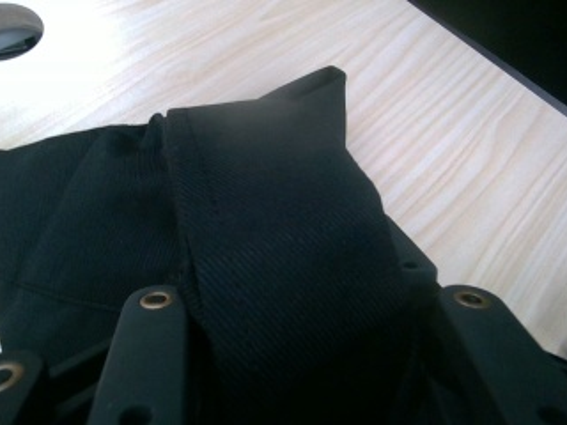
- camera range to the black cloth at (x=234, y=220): 0.078 m
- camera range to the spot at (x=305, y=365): 0.068 m
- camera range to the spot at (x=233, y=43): 0.246 m
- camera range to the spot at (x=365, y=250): 0.079 m
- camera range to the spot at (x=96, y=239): 0.147 m
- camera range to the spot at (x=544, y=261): 0.222 m
